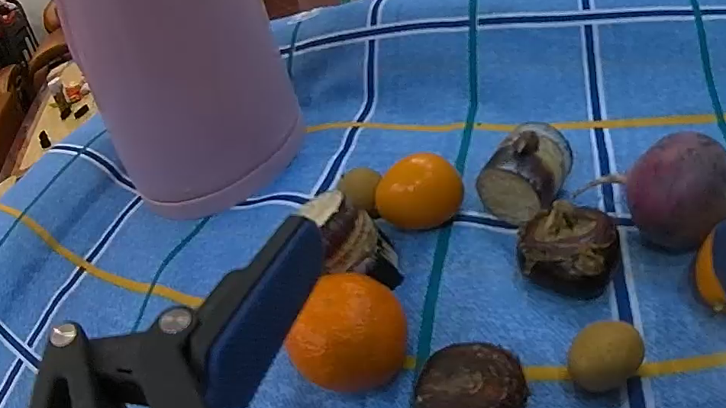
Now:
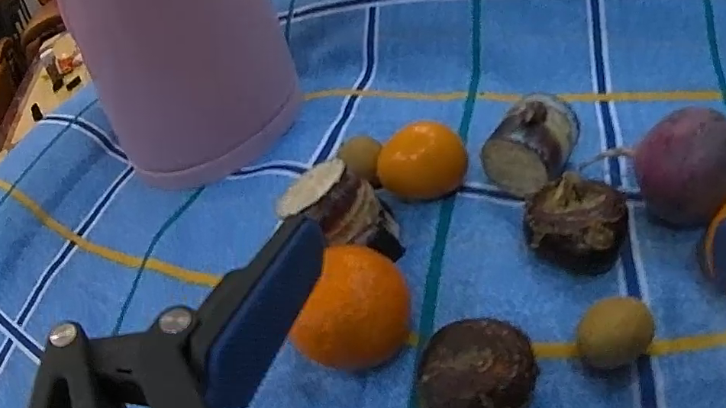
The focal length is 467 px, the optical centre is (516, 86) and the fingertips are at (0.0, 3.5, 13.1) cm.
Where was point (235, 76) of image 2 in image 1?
[239, 109]
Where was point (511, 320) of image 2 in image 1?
[504, 344]
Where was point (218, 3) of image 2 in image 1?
[222, 39]
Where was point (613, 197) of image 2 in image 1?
[604, 223]
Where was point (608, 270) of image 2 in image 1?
[601, 294]
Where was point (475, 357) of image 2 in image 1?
[467, 379]
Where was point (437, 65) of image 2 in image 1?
[436, 96]
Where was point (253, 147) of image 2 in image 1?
[257, 178]
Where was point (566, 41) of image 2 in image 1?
[563, 69]
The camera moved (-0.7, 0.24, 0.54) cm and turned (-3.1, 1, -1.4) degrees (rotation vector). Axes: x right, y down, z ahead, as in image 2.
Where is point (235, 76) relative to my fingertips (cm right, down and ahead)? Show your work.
In image 1: (239, 109)
Lens distortion: too large to triangulate
Estimated depth ≈ 22.4 cm
Right of the camera ≈ -15.5 cm
Down from the camera ≈ -0.6 cm
Offset = (right, down, depth) − fingertips = (-15.5, -0.6, 22.4) − (0.0, 3.5, 13.1) = (-15.5, -4.1, 9.3) cm
Is that point where the fingertips would close? no
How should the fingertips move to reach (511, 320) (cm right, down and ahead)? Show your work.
In image 1: (504, 344)
Lens distortion: significant, but it mostly cancels in the depth
Corrected for the turn = (504, 344) rotated by (3.1, -1, 1.4) degrees = (490, 312)
Disparity in x = 490 − 511 = -21 px
Pixels from centre = 490 − 516 = -26 px
Depth = (focal length × move right − pixels from centre × move ahead) / disparity = (467 × (-0.7) − (-26) × 0.54) / (-21) = (-326.9 − (-14.04)) / (-21) = -312.86 / (-21) = 14.9 cm
Right of the camera ≈ -0.2 cm
Down from the camera ≈ 8.2 cm
Offset = (right, down, depth) − fingertips = (-0.2, 8.2, 14.9) − (0.0, 3.5, 13.1) = (-0.2, 4.7, 1.8) cm
Is that point where the fingertips would close? no
